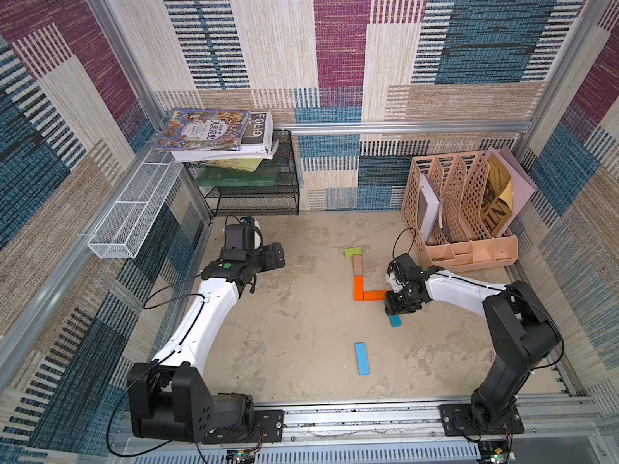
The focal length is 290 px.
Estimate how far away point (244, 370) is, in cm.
84.1
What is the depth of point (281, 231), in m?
1.171
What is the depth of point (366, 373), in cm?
83.9
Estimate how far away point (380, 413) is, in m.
0.777
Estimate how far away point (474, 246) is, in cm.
101.0
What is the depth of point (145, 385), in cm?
40.2
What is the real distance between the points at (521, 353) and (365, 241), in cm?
71.5
